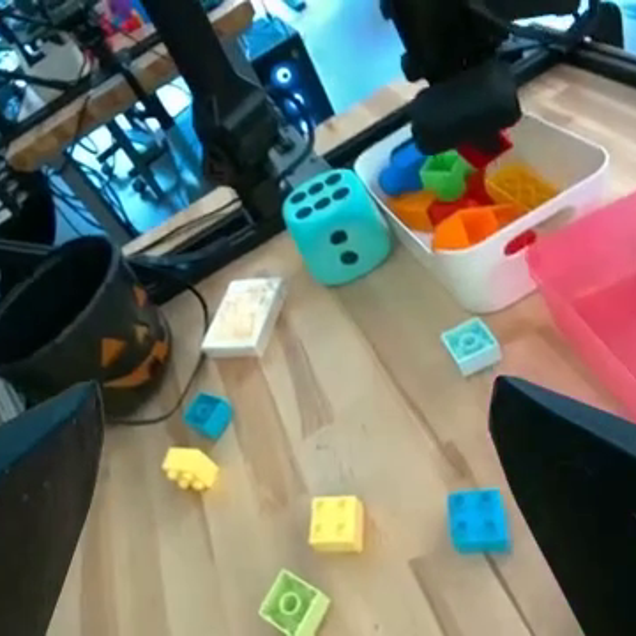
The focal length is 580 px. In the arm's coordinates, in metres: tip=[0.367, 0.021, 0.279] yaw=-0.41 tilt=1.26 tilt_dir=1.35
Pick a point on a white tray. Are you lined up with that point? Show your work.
White tray: at (484, 276)
Spot straight below the gripper: below the image
Gap right in the image ≈ 0.046 m
Gap up in the image ≈ 0.273 m
Image right, in the arm's axes = (cos(yaw), sin(yaw)) = (cos(-0.41), sin(-0.41)) = (0.917, -0.399)
Image up, in the arm's axes = (-sin(yaw), cos(yaw)) = (0.399, 0.917)
Move = gap right × image right + gap up × image up = 0.046 × (0.917, -0.399) + 0.273 × (0.399, 0.917) = (0.151, 0.232) m
Goal = tip + move = (0.367, 0.021) + (0.151, 0.232) = (0.518, 0.253) m
Length of the move = √(0.151² + 0.232²) = 0.277 m
Lined up (within 0.02 m)? 0.277 ≥ 0.02, so no
